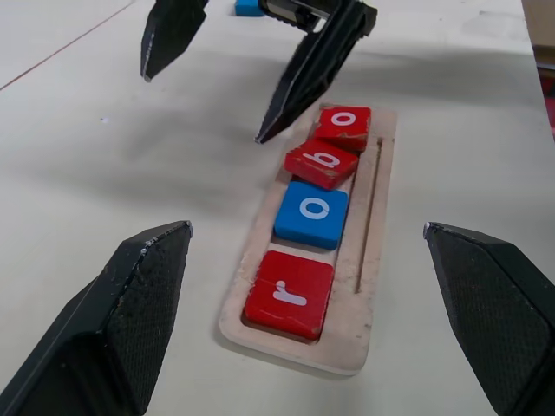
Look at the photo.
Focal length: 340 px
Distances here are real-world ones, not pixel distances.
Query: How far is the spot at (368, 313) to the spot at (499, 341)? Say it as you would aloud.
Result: seventy-two millimetres
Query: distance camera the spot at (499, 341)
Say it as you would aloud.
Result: sixty-nine millimetres
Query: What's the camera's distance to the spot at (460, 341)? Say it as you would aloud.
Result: eighty-three millimetres
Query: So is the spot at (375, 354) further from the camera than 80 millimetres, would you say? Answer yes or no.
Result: yes
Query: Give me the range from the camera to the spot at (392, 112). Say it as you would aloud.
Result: two hundred twenty-eight millimetres
